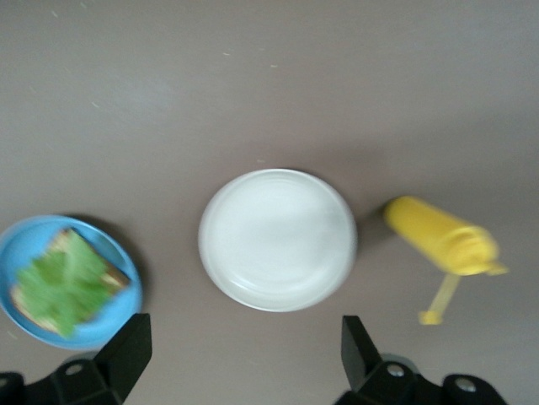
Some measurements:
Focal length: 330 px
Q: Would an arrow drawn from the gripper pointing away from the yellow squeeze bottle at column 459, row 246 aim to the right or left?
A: left
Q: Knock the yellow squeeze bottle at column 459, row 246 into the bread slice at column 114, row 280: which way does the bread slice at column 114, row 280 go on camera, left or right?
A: left
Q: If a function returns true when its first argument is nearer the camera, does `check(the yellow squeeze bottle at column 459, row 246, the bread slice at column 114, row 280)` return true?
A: yes
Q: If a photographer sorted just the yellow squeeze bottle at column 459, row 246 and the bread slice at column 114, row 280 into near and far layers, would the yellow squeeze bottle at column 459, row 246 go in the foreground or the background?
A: the foreground
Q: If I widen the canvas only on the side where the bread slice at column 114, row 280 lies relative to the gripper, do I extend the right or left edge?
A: left
